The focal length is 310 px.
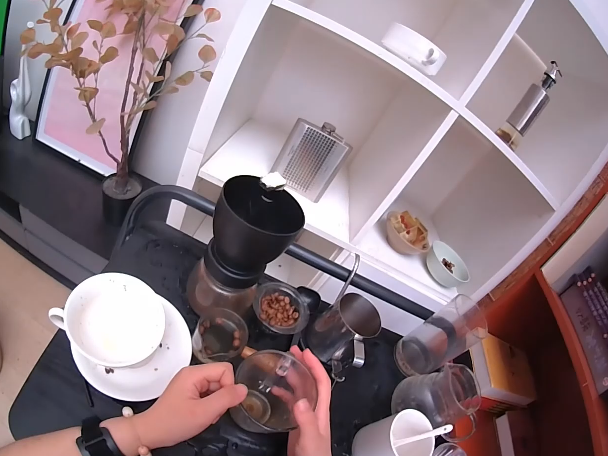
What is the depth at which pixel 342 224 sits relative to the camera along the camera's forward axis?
2.237ft

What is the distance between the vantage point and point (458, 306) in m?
0.677

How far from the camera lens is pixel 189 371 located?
23.3cm

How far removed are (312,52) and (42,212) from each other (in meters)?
0.972

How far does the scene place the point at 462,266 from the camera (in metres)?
0.729

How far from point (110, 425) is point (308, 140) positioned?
57.3 cm

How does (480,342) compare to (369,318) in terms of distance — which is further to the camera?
(480,342)

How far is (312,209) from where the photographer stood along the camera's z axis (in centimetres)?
67.2

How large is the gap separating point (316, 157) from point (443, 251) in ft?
1.390

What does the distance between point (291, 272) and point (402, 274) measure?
427 mm

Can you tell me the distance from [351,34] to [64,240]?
0.920 meters

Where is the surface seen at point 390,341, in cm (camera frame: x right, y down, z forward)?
(15.9, 20.3, 50.9)

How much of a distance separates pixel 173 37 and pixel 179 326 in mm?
651

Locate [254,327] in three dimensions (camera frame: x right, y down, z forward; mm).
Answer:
(-70, 141, 412)

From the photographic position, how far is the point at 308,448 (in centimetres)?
22.3

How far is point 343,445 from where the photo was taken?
32.5 centimetres

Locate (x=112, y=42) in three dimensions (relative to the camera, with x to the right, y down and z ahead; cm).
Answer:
(-63.9, -64.3, 74.3)

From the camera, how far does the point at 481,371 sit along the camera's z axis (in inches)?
23.29

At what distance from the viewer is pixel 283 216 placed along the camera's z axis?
314 millimetres
